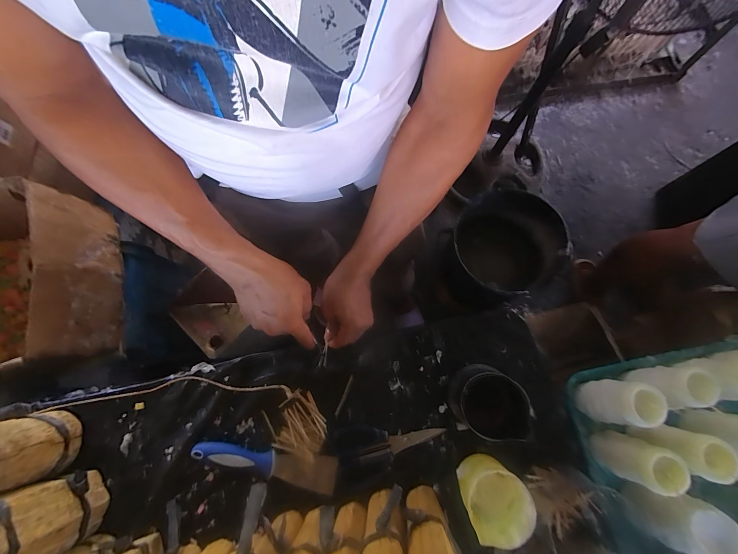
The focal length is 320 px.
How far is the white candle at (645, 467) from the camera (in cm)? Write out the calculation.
Edge pixels: (588, 440), (690, 484)
Real size ≈ 14.9 cm
Apparent size = √((690 − 588)² + (484 − 440)²) = 111 px
Distance = focal length × real size ÷ apparent size = 320 × 14.9 ÷ 111 = 43.0 cm
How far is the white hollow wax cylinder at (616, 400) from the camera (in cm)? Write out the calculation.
Edge pixels: (574, 397), (668, 408)
Real size ≈ 13.4 cm
Apparent size = √((668 − 574)² + (408 − 397)²) = 95 px
Distance = focal length × real size ÷ apparent size = 320 × 13.4 ÷ 95 = 45.1 cm
